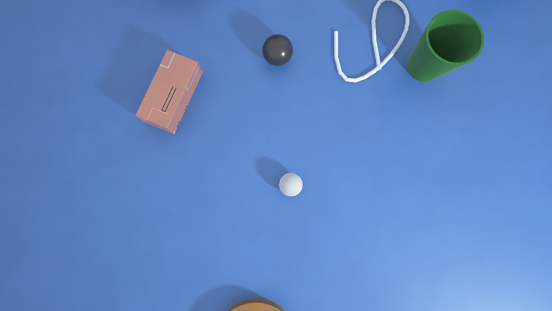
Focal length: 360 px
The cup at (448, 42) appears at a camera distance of 0.487 m.
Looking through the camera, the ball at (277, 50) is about 0.476 m away.
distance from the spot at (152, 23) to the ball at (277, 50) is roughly 0.194 m
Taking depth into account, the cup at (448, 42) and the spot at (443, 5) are 0.087 m apart.
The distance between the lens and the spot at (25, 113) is 0.498 m.
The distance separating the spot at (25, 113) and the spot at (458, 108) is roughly 0.608 m.
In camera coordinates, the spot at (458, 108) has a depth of 0.512 m.
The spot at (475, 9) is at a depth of 0.536 m.
